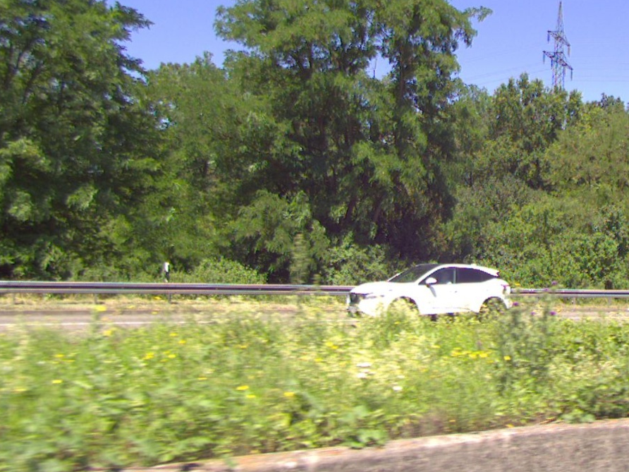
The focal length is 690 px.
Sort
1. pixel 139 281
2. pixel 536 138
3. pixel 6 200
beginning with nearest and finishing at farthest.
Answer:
1. pixel 139 281
2. pixel 6 200
3. pixel 536 138

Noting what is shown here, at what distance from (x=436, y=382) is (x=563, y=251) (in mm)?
30376

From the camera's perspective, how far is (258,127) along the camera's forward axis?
27668 millimetres

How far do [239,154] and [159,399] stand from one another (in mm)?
25909

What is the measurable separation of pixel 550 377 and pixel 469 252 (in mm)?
27746

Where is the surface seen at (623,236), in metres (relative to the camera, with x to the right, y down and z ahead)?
(16.09, -0.01, 34.23)

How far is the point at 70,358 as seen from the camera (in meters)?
3.88

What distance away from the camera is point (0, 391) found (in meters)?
2.88

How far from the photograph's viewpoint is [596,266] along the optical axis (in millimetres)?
31851

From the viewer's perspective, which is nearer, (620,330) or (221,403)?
(221,403)

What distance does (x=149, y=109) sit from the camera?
96.5 feet

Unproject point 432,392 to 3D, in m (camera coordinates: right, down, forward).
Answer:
(0.52, 0.66, 2.98)

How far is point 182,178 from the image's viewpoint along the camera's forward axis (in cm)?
2655

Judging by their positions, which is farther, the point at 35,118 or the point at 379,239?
the point at 379,239

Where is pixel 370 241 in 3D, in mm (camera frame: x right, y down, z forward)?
(2260, 210, 27400)

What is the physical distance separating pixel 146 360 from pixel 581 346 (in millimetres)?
2705

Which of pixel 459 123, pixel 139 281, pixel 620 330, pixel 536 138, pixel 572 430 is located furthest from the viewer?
pixel 536 138

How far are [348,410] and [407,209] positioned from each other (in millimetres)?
27745

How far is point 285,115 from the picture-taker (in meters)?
27.4

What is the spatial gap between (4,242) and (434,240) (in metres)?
16.0

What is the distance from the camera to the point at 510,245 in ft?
115

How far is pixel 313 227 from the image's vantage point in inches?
1033
